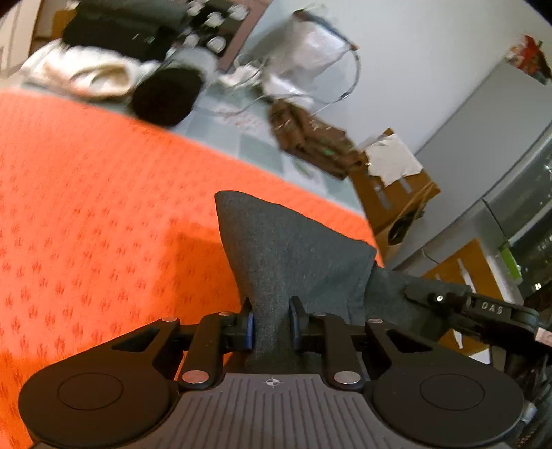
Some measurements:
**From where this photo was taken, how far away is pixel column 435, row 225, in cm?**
~102.2cm

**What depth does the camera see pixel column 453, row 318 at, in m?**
~0.214m

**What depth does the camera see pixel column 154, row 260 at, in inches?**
~9.1in

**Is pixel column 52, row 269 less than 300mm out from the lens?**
Yes

